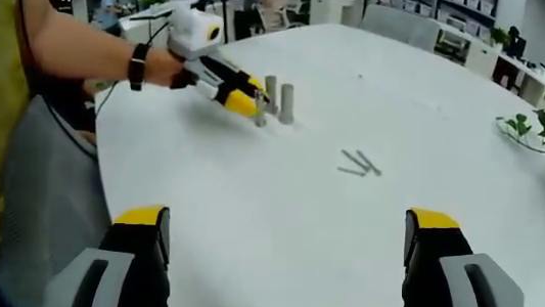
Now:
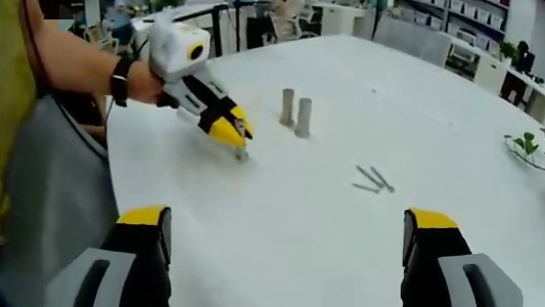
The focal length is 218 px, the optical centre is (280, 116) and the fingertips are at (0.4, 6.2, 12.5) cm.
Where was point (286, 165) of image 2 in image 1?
[271, 151]
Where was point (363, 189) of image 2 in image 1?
[348, 173]
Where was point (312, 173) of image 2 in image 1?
[297, 159]
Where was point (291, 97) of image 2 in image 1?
[274, 84]
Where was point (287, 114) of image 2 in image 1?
[271, 100]
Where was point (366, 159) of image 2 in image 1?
[353, 143]
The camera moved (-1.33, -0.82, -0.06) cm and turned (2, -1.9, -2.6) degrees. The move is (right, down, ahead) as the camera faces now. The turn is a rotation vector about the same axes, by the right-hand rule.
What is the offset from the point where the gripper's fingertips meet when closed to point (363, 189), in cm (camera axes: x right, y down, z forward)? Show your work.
In image 1: (348, 173)
Lens distortion: small
Corrected for the turn = (348, 173) rotated by (-2, 1.9, 2.6) degrees = (354, 185)
Parallax in x = 354 - 363 = -9 px, too small to triangulate
Depth: about 26.5 cm
Right of the camera: about 11.1 cm
Down from the camera: about 9.8 cm
From the fingertips = (right, down, depth) - fingertips = (11.1, 9.8, 26.5) - (0.4, 6.2, 12.5) = (10.7, 3.6, 14.0) cm
Is that point where the fingertips would close? no
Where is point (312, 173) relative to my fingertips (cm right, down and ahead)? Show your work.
In image 1: (297, 159)
Lens distortion: small
Corrected for the turn = (297, 159) rotated by (-2, 1.9, 2.6) degrees = (302, 168)
Parallax in x = 302 - 312 = -10 px
Pixels from centre = 302 - 280 = 22 px
Depth = (focal length * move right - pixels from centre * move ahead) / parallax = (218 * (-1.33) - 22 * (-0.06)) / (-10) = (-289.94 - (-1.32)) / (-10) = -288.62 / (-10) = 28.9 cm
Right of the camera: about 4.4 cm
Down from the camera: about 7.8 cm
From the fingertips = (right, down, depth) - fingertips = (4.4, 7.8, 28.9) - (0.4, 6.2, 12.5) = (4.0, 1.6, 16.4) cm
Is that point where the fingertips would close? no
